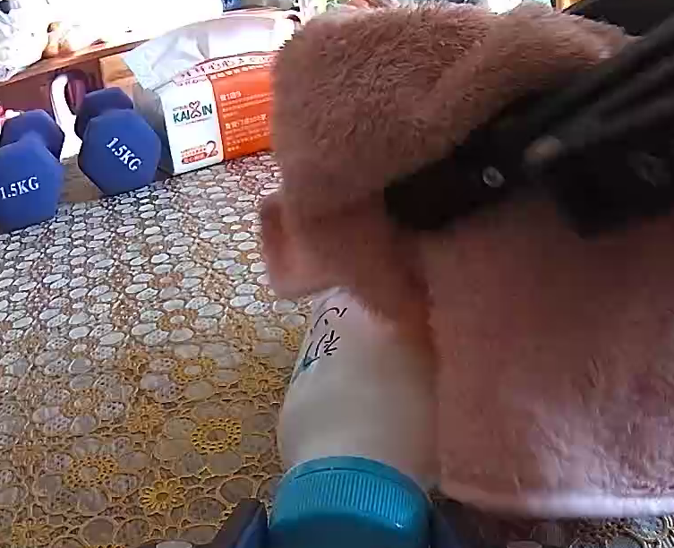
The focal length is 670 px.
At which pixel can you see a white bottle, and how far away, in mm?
[345, 385], 169 mm

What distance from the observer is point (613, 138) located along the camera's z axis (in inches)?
4.31

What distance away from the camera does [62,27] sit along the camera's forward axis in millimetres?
1609

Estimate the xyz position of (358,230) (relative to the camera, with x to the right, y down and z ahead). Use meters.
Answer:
(0.006, -0.012, 0.184)

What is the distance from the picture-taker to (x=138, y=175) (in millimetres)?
483

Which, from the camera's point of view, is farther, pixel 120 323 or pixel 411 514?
pixel 120 323

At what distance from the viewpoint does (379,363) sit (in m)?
0.17

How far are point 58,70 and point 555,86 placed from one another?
166.4 cm

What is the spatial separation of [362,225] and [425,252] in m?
0.02

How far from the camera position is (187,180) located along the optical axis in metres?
0.50

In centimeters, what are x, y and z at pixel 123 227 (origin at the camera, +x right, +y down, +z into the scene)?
(-14.1, -3.3, 42.9)

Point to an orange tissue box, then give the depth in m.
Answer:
(210,124), 0.497 m

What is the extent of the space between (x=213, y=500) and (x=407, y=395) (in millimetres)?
86

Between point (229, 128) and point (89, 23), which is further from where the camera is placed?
point (89, 23)

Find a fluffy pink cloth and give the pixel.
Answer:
[577,313]

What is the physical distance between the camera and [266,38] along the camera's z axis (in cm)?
52.9

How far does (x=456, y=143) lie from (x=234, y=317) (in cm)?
17.4

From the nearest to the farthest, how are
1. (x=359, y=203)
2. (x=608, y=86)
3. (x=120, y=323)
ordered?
(x=608, y=86) < (x=359, y=203) < (x=120, y=323)

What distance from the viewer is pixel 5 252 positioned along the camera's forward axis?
423mm

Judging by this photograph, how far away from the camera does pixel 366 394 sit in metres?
0.16
